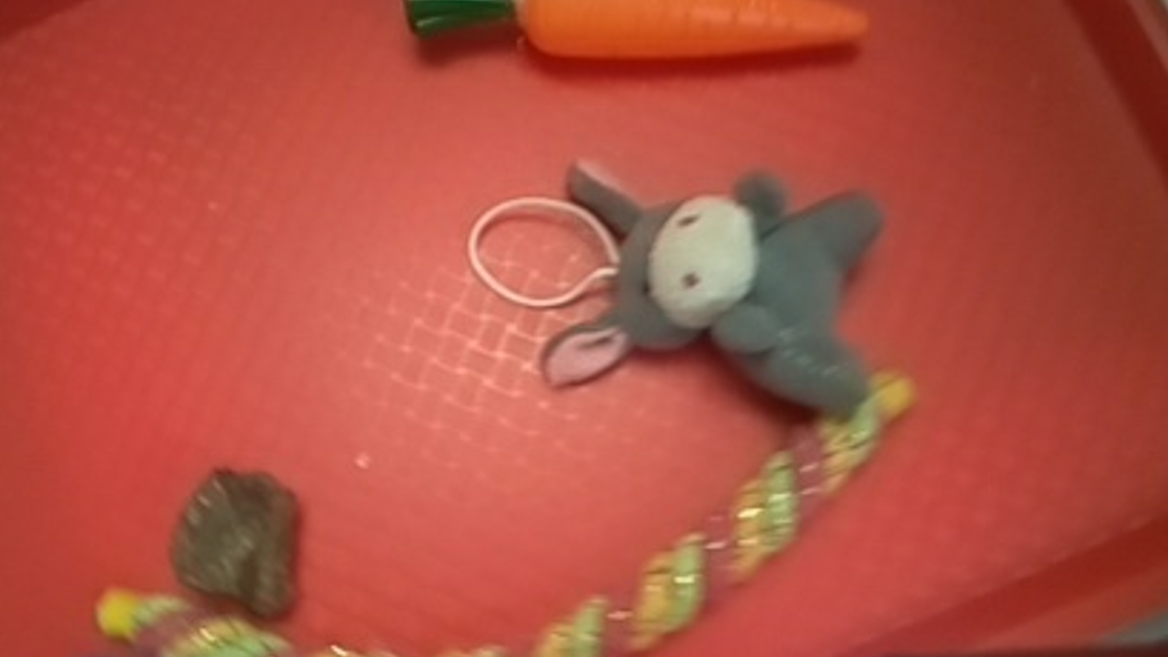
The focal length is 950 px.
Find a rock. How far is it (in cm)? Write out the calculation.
Position in the image: (238, 541)
Edge pixels: (173, 539), (298, 549)
Span in the image = √((298 − 173)² + (549 − 539)²) = 125 px
Actual span ≈ 3.2 cm
Depth = focal length × actual span / span in the image = 950 × 3.2 / 125 = 24.3 cm
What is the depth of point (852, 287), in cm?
25.6
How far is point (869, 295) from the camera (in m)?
0.255
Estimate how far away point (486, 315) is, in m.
0.264
